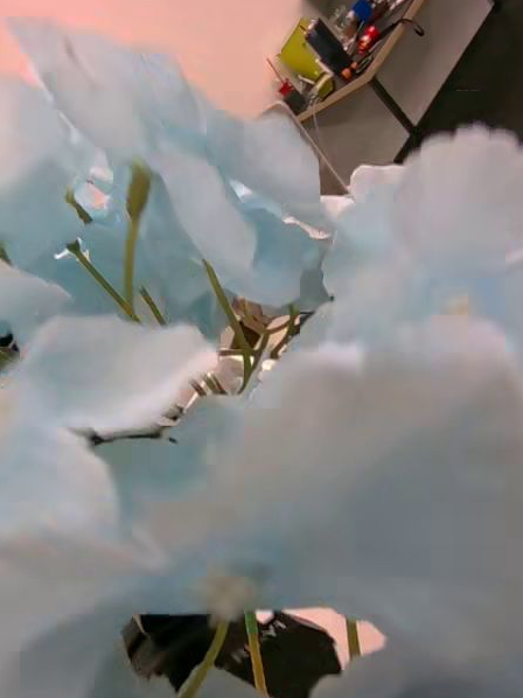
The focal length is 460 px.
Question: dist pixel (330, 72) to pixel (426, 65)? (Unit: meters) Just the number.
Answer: 1.139

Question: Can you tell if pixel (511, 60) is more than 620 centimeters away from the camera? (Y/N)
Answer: N.

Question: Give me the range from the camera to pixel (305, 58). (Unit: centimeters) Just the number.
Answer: 222.7

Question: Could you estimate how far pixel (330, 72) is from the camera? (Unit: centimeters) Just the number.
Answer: 213.7

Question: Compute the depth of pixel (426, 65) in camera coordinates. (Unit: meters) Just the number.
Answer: 2.879

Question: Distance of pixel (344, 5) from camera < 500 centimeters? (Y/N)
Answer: Y.

